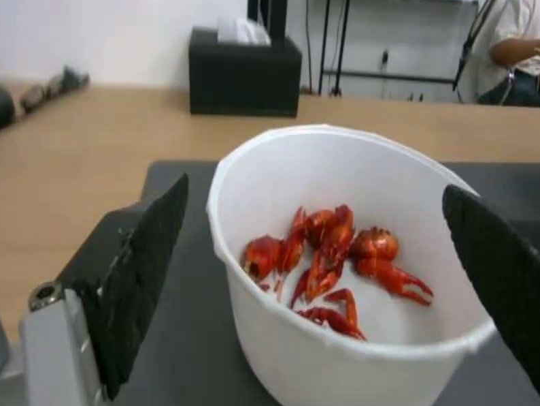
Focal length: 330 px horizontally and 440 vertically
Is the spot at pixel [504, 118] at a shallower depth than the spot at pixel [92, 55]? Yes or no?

no

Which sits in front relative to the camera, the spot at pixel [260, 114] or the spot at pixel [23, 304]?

spot at pixel [23, 304]

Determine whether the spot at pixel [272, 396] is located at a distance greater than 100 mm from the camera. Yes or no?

yes

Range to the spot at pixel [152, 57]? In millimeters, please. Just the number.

673

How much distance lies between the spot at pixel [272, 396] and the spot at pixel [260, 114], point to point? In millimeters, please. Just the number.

435

